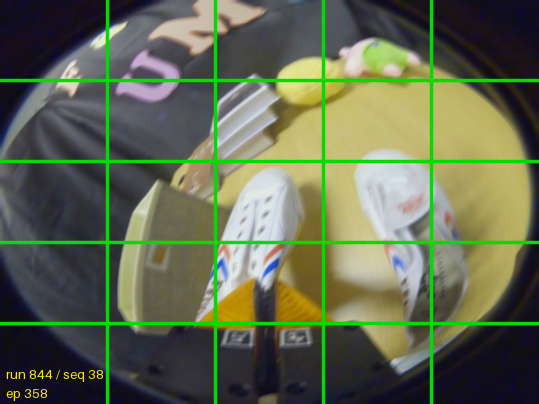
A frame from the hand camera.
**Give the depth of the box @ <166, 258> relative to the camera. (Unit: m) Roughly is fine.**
Around 0.21m.

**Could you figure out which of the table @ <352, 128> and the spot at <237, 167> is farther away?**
The spot at <237, 167>.

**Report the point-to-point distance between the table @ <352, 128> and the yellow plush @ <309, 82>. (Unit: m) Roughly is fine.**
Around 0.15m.

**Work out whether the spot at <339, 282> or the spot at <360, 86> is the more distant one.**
The spot at <360, 86>.

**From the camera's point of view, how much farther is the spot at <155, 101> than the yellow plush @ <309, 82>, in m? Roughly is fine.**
Around 0.35m.

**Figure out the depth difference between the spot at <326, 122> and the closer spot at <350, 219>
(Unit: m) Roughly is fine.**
Around 0.09m.

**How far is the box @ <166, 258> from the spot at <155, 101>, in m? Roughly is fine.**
Around 0.88m.

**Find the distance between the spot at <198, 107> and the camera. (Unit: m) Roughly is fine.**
Around 0.72m.

